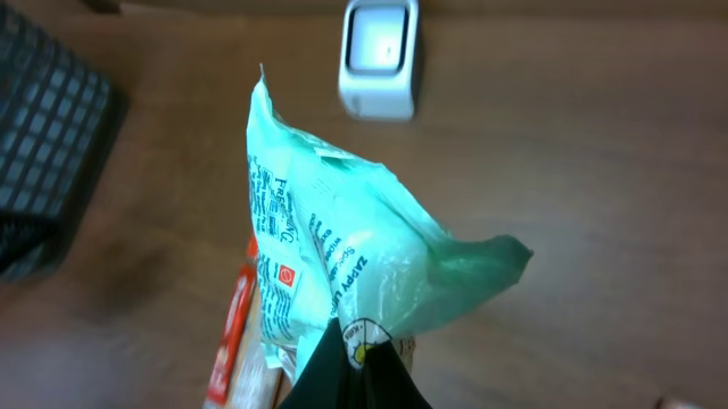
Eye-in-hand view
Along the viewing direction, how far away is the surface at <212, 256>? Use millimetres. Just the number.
507
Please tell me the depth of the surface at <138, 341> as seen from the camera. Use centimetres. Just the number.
51.0
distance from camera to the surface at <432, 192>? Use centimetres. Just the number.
43.1
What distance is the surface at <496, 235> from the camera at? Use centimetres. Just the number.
39.4
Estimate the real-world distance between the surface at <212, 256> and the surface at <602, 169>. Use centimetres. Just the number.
48.5
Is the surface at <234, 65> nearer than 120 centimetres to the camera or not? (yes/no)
Yes.
